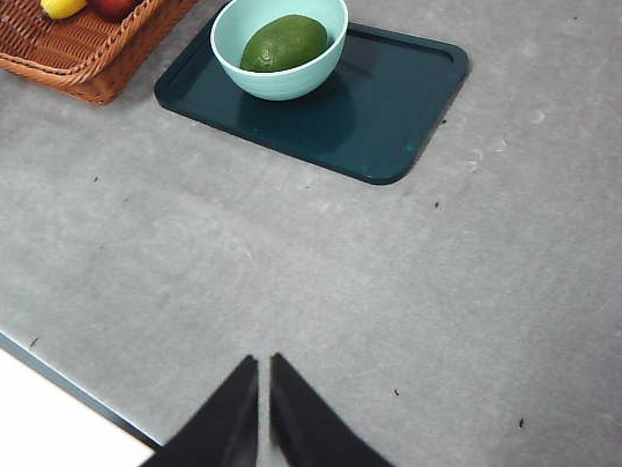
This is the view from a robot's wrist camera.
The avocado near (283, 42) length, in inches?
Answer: About 3.0 inches.
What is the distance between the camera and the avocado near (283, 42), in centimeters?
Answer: About 44.5 centimeters.
